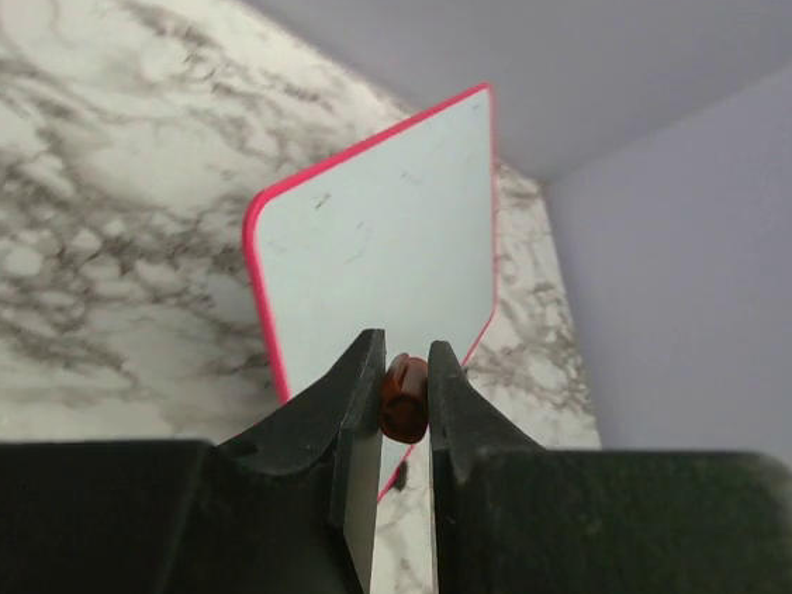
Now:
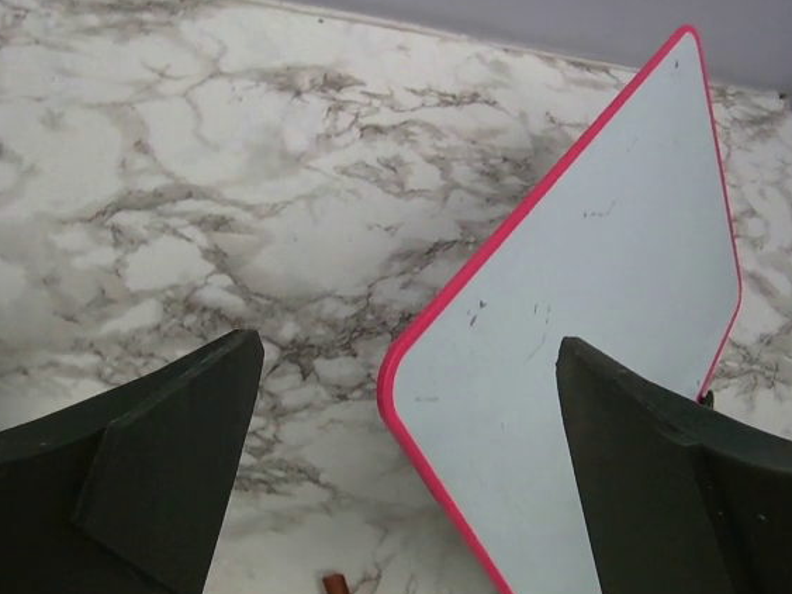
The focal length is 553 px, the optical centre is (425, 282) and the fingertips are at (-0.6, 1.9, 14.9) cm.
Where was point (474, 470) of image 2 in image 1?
[297, 329]
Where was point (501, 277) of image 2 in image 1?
[342, 186]
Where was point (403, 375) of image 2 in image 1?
[263, 219]
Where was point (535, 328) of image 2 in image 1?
[357, 240]
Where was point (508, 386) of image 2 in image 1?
[332, 274]
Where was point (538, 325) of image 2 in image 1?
[360, 239]
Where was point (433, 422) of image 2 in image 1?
[278, 269]
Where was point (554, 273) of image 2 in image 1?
[377, 206]
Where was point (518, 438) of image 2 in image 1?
[331, 321]
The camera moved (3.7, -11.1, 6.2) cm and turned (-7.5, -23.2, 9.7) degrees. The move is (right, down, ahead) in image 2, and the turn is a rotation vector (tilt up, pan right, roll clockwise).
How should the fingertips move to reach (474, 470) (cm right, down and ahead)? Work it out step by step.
In image 1: (297, 329)
Lens distortion: small
With the camera's turn undone = (297, 329) rotated by (7.5, 23.2, -9.7) degrees = (527, 257)
Parallax in y = 257 - 470 = -213 px
Pixels from centre = 257 - 282 = -25 px
Depth = (focal length * move down - pixels from centre * move ahead) / parallax = (553 * (-11.1) - (-25) * 6.2) / (-213) = (-6138.3 - (-155)) / (-213) = -5983.3 / (-213) = 28.1 cm
Right of the camera = (x - centre x) * depth / focal length = (474 - 425) * 28.1 / 553 = 2.5 cm
Down from the camera = (y - centre y) * depth / focal length = (470 - 282) * 28.1 / 553 = 9.6 cm
From the fingertips = (right, down, depth) - fingertips = (2.5, 9.6, 28.1) - (-0.6, 1.9, 14.9) = (3.1, 7.7, 13.2) cm
Would closing now pinch that exact spot? no
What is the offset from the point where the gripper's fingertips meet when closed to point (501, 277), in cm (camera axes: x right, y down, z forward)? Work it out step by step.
In image 1: (342, 186)
Lens distortion: small
With the camera's turn undone = (342, 186) rotated by (7.5, 23.2, -9.7) degrees = (547, 103)
Parallax in y = 103 - 277 = -174 px
Pixels from centre = 103 - 282 = -179 px
Depth = (focal length * move down - pixels from centre * move ahead) / parallax = (553 * (-11.1) - (-179) * 6.2) / (-174) = (-6138.3 - (-1109.8)) / (-174) = -5028.5 / (-174) = 28.9 cm
Right of the camera = (x - centre x) * depth / focal length = (501 - 425) * 28.9 / 553 = 4.0 cm
Down from the camera = (y - centre y) * depth / focal length = (277 - 282) * 28.9 / 553 = -0.3 cm
From the fingertips = (right, down, depth) - fingertips = (4.0, -0.3, 28.9) - (-0.6, 1.9, 14.9) = (4.6, -2.2, 14.0) cm
Would closing now pinch that exact spot? no
